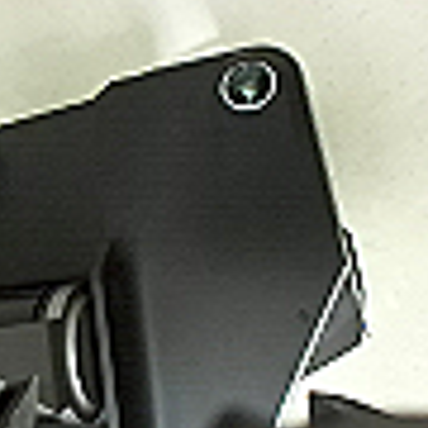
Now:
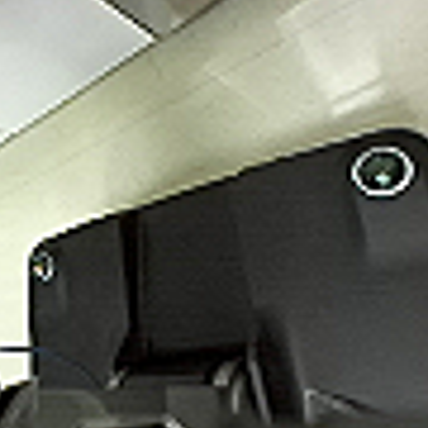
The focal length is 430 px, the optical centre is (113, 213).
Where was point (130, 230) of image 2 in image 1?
out of view
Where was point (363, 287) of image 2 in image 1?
[218, 207]
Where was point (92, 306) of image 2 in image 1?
out of view
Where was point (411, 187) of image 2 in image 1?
[273, 102]
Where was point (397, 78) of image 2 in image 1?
[265, 40]
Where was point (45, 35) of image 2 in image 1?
out of view
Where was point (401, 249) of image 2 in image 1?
[258, 168]
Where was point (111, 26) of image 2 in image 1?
out of view
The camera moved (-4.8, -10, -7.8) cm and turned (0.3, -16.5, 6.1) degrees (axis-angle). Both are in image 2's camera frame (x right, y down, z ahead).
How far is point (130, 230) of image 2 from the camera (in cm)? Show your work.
Match in image 1: out of view, so can't triangulate
Depth ≈ 69.9 cm
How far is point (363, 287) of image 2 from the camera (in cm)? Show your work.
Match in image 1: (218, 207)
Lens distortion: small
With the camera's turn undone = (218, 207) rotated by (-0.3, 16.5, -6.1) degrees = (362, 189)
Shift in y = 189 - 287 = -98 px
Pixels from centre = 189 - 213 = -24 px
Depth = (focal length · move down - pixels from centre · move ahead) / shift = (430 · (-10) - (-24) · (-7.8)) / (-98) = (-4300 - 187.2) / (-98) = -4487.2 / (-98) = 45.8 cm
